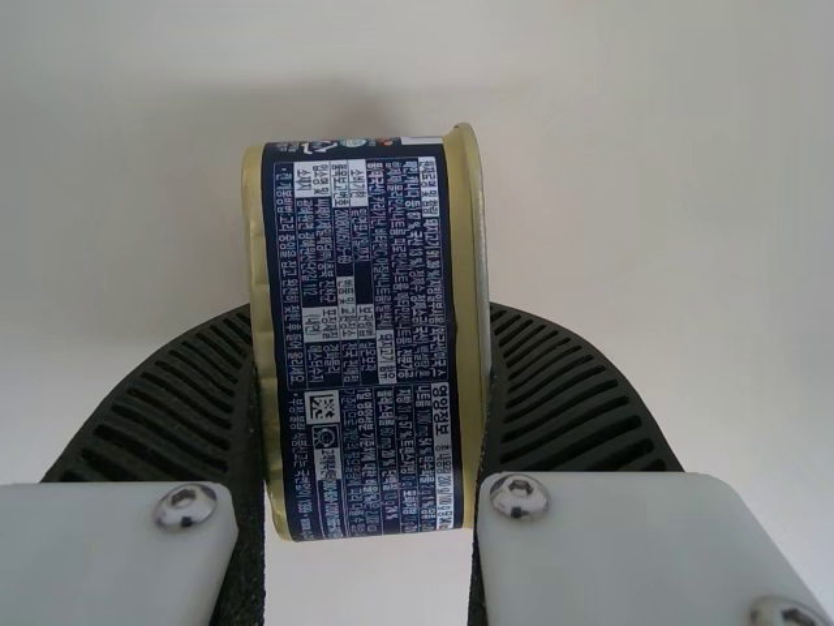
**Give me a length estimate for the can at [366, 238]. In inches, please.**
3 in

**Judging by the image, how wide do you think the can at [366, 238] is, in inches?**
2 in

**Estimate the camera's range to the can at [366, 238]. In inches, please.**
4 in

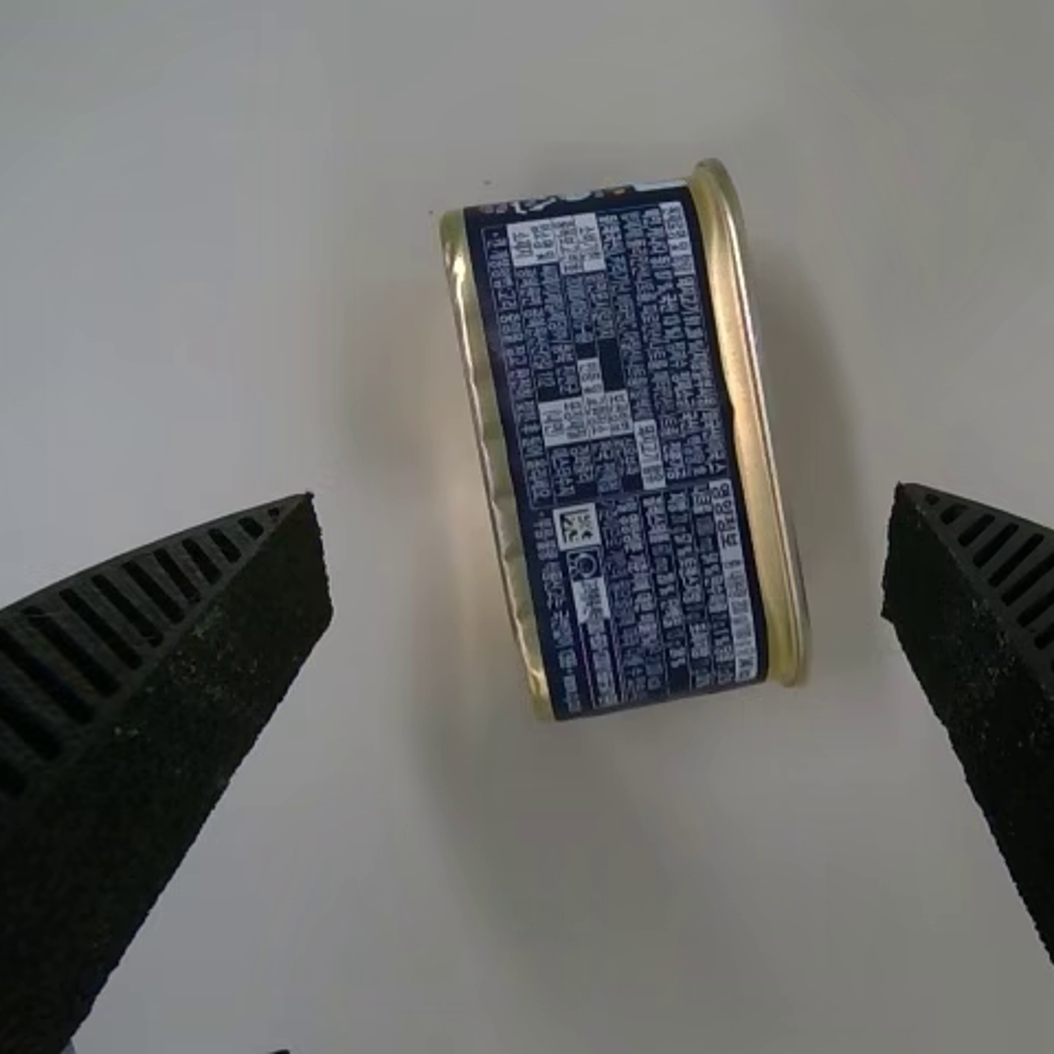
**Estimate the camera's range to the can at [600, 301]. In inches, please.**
6 in

